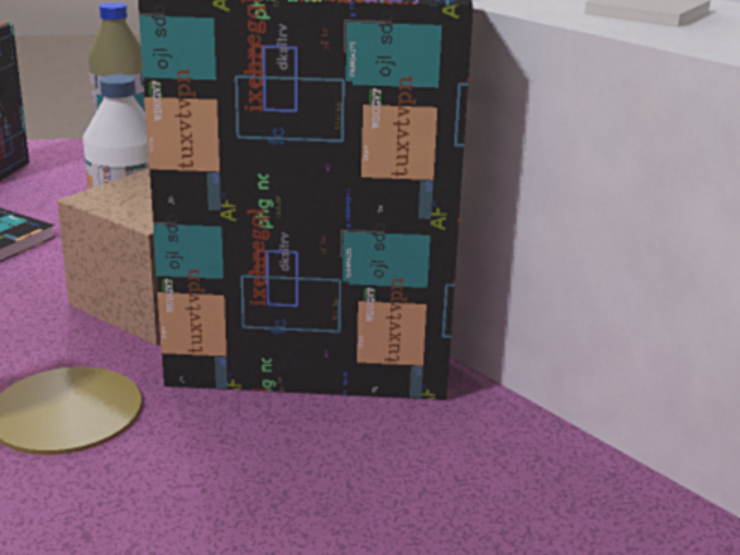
Along the camera's viewing axis, point [254, 384] is 732 mm out.
Along the camera's viewing axis, the tile at [647, 8] is 638 mm out.
Along the camera's viewing axis, point [27, 173] is 1125 mm out.
Along the camera's viewing axis, point [20, 282] is 880 mm out.
Along the camera's viewing axis, point [293, 248] is 681 mm out.
Along the camera's viewing axis, point [113, 170] is 862 mm out.
Looking through the camera, point [42, 254] is about 934 mm away.
From the viewpoint of this photo, point [395, 269] is 685 mm away.
